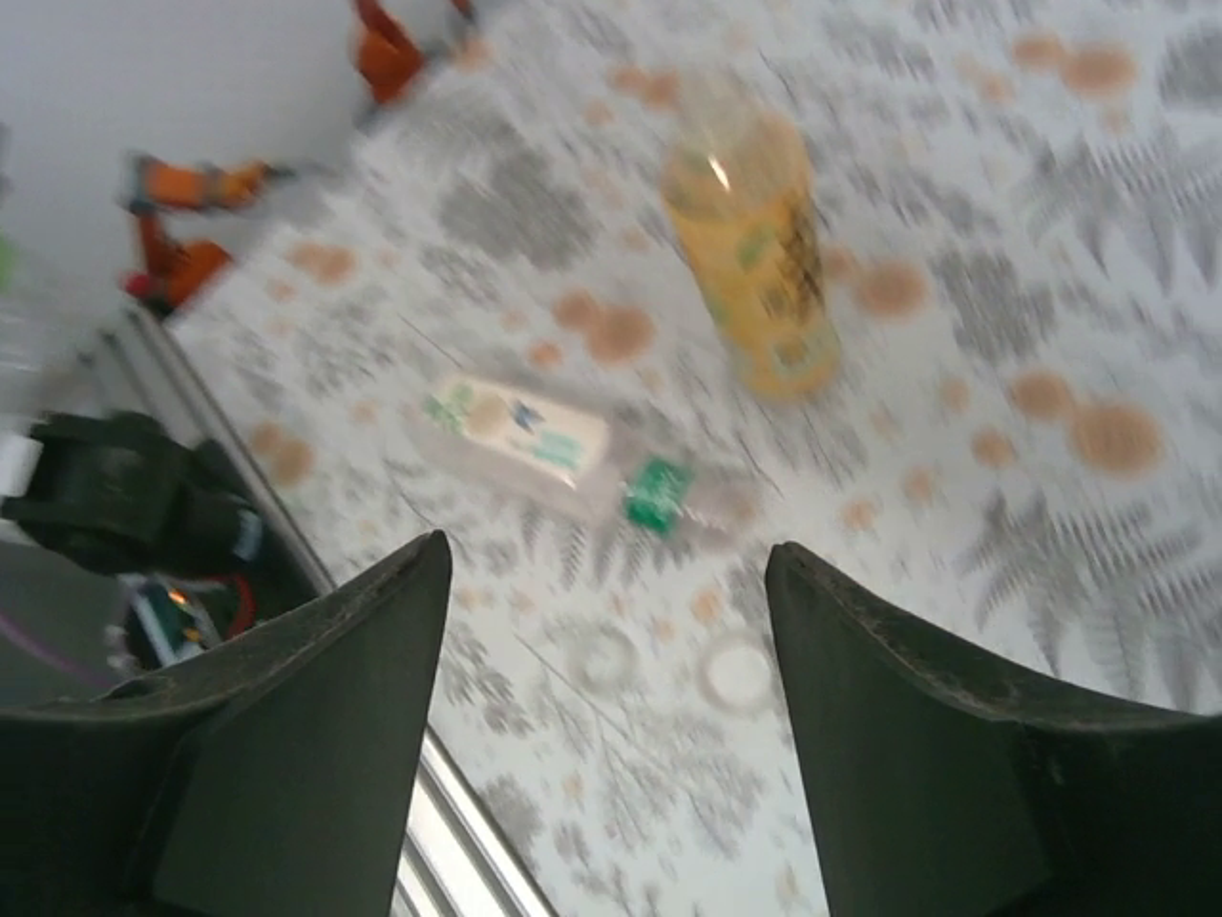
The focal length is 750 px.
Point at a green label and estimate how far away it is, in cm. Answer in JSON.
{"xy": [659, 488], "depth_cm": 40.4}
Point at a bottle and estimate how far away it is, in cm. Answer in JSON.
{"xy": [736, 170], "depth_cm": 29.3}
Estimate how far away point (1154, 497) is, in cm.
36.3
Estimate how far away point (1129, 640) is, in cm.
34.4
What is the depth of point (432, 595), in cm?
13.5
